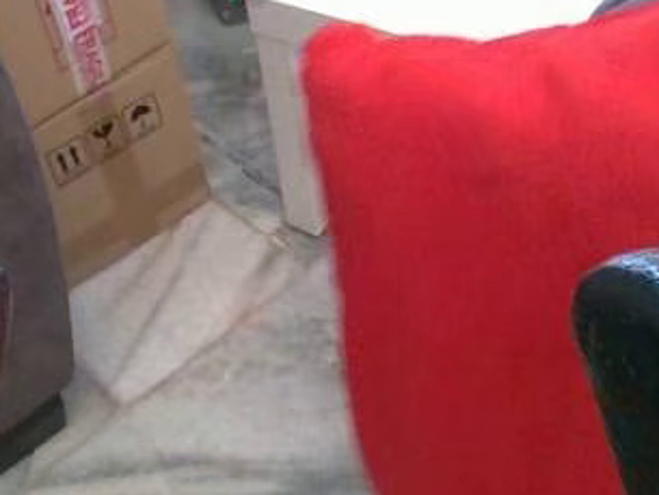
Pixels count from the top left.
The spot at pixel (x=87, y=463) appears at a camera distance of 888 mm.
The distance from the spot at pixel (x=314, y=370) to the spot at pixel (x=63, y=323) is 277 mm.
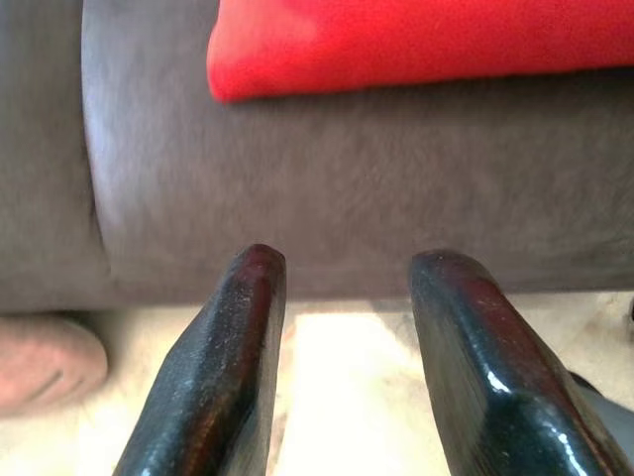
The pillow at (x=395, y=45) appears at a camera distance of 202 mm.
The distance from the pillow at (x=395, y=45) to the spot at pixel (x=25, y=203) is 307 mm.
